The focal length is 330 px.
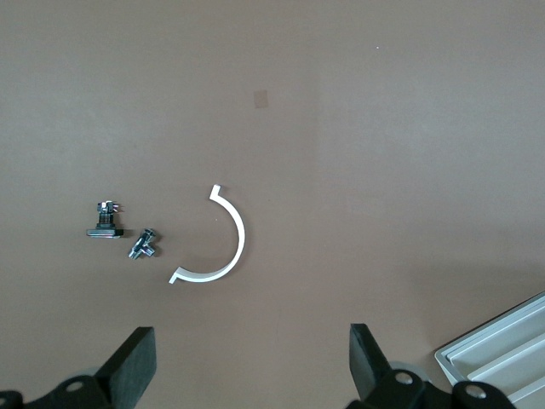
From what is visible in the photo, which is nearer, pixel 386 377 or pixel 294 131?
pixel 386 377

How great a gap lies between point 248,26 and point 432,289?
0.563 meters

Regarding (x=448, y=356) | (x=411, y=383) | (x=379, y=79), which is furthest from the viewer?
(x=448, y=356)

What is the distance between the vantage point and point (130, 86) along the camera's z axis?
1.838 feet

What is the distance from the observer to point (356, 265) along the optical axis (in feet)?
1.964

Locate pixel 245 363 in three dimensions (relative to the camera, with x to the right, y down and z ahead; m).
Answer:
(-0.056, 0.296, 0.626)

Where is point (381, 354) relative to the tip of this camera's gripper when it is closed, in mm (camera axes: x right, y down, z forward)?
(50, -8, -43)

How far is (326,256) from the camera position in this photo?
1.959ft

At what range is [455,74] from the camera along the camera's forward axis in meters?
0.552

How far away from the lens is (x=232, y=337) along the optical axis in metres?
0.620

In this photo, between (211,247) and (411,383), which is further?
(211,247)

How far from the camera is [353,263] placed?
0.598 metres

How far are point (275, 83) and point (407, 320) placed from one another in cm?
49.0

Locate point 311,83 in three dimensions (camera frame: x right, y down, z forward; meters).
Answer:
(0.061, -0.211, 0.557)

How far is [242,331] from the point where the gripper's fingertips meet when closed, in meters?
0.487

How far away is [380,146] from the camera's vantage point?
1.870ft

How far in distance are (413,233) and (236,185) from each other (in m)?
0.328

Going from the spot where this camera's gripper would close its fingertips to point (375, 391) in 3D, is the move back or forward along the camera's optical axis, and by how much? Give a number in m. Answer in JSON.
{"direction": "back", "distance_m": 0.064}

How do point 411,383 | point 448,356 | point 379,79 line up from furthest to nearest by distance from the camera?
point 448,356 → point 379,79 → point 411,383

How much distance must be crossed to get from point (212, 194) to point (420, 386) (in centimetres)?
50.5

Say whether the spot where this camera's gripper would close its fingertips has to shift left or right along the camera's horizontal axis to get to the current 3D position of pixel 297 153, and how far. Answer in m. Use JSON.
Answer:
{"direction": "right", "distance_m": 0.049}

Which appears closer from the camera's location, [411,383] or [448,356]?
[411,383]

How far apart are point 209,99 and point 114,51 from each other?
178 millimetres

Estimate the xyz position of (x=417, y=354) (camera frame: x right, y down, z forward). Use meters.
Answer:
(0.270, 0.278, 0.620)

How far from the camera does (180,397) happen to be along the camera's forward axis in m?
0.637

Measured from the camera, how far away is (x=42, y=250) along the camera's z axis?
0.601 m

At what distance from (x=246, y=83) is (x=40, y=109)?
361mm
